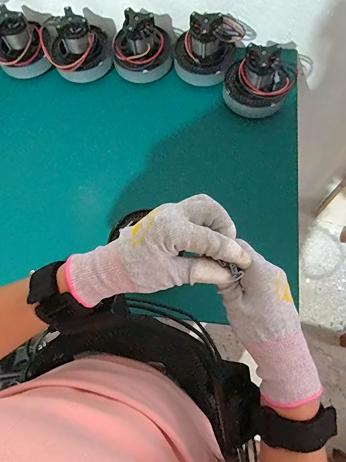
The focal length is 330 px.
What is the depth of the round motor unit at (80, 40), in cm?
67.3
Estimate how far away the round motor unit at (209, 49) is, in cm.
64.8
